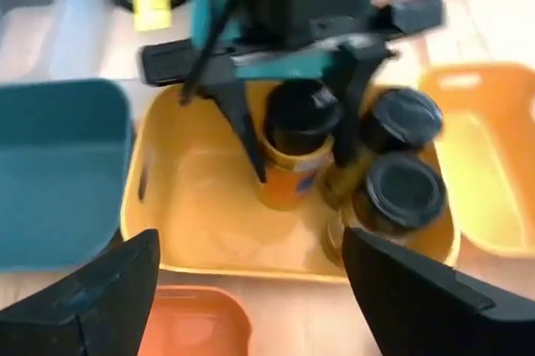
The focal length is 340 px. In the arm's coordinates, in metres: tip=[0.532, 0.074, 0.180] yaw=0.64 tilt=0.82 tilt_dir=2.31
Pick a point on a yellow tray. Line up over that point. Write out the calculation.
Yellow tray: at (203, 207)
Going straight down, the gripper lands at: (259, 309)
Offset right in the image: about -0.047 m
Offset up in the image: about 0.085 m
Image right, in the arm's axes = (cos(yaw), sin(yaw)) = (cos(0.64), sin(0.64)) = (0.802, 0.597)
Image up, in the arm's axes = (-sin(yaw), cos(yaw)) = (-0.597, 0.802)
Move = offset right * image right + offset up * image up = -0.047 * (0.802, 0.597) + 0.085 * (-0.597, 0.802) = (-0.088, 0.040) m
Target = tip + move = (0.532, 0.074) + (-0.088, 0.040) = (0.444, 0.114) m
Distance to move = sqrt((-0.088)^2 + 0.040^2) = 0.097 m
Lined up already (within 0.02 m)? 0.097 >= 0.02, so no
